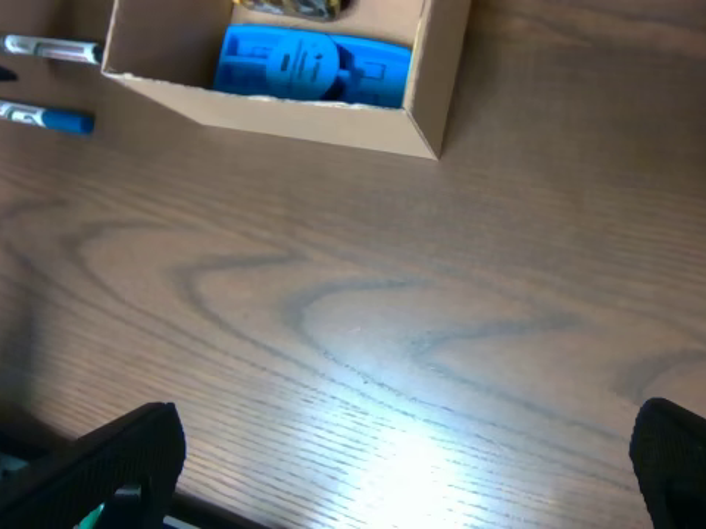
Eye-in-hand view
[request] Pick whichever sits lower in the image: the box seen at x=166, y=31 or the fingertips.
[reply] The fingertips.
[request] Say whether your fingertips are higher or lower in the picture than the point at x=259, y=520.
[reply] Higher.
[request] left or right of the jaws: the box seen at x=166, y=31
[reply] Left.
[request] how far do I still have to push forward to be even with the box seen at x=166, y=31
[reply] About 0.280 meters.
